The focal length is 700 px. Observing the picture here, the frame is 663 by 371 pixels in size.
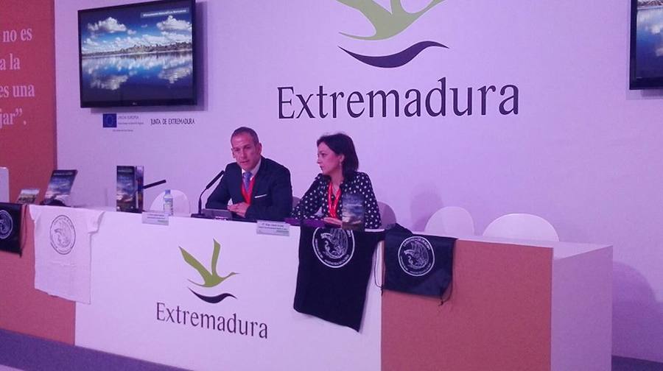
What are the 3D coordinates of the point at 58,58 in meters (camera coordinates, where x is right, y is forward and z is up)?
(-2.58, 6.65, 1.20)

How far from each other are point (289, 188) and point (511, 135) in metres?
1.48

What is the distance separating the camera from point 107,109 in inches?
252

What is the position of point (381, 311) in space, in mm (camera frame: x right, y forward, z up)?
(216, 3018, -538)

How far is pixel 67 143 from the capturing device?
21.9 ft

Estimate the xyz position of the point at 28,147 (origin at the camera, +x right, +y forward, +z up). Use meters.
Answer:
(-2.94, 6.82, 0.37)

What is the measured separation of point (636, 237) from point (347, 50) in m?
2.33

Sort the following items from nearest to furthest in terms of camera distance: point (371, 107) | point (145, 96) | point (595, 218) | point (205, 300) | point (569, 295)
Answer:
point (569, 295), point (205, 300), point (595, 218), point (371, 107), point (145, 96)

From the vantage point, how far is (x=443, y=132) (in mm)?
4812

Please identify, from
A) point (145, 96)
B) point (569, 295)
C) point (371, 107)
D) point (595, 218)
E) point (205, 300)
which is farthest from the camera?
point (145, 96)

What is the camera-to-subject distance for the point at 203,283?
139 inches

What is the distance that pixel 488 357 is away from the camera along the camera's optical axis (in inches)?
108

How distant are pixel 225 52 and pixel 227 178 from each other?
61.0 inches

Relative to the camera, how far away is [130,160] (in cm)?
629

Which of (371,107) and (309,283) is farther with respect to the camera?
(371,107)

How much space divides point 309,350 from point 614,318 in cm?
210

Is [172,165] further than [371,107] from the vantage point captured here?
Yes

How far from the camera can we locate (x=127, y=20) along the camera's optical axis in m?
6.00

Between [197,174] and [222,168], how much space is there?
261mm

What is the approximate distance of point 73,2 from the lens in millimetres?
6484

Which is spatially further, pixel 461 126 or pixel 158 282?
pixel 461 126

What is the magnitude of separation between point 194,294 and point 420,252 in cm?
129

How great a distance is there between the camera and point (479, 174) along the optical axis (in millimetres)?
4688
